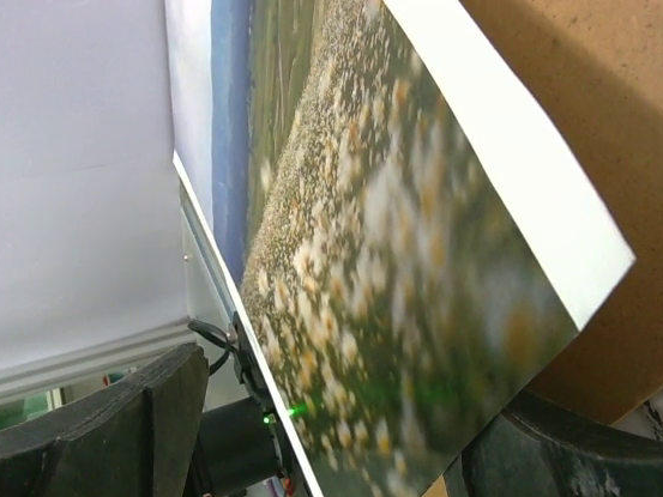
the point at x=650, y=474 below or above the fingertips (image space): below
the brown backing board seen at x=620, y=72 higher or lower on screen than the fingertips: higher
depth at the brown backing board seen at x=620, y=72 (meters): 0.08
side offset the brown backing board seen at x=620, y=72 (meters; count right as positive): +0.06
